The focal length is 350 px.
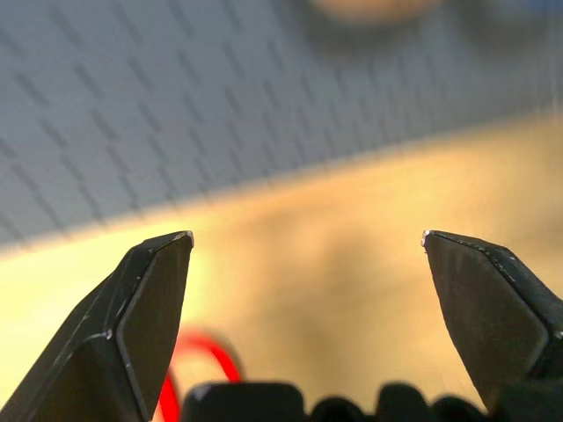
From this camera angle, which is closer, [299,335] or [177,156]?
[299,335]

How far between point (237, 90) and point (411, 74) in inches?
4.72

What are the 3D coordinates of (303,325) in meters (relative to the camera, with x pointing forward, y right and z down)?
(0.189, 0.012, 0.062)

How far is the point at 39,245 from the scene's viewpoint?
211 mm

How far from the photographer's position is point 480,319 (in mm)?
78

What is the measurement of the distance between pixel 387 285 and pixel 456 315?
4.69 inches

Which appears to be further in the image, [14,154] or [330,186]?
[330,186]

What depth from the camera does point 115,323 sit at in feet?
0.204

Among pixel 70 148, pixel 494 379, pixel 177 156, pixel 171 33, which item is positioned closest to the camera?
pixel 494 379

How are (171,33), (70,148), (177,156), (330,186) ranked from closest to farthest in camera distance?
(171,33) → (70,148) → (177,156) → (330,186)

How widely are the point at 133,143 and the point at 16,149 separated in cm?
5.6

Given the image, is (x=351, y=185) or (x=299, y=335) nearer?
(x=299, y=335)

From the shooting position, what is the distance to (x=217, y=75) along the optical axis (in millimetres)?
184

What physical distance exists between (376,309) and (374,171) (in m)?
0.105

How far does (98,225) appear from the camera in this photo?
0.221 metres

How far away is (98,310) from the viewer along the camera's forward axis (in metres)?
0.065

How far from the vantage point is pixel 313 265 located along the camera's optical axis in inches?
8.28

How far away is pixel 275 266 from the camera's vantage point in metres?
0.208

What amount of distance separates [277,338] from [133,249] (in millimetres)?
122

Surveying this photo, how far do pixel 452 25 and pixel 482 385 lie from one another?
217 mm

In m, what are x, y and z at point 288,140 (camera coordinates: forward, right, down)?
(0.232, 0.005, -0.048)

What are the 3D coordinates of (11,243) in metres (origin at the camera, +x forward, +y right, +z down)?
(0.212, -0.167, 0.019)

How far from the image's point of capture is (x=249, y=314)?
0.191 metres
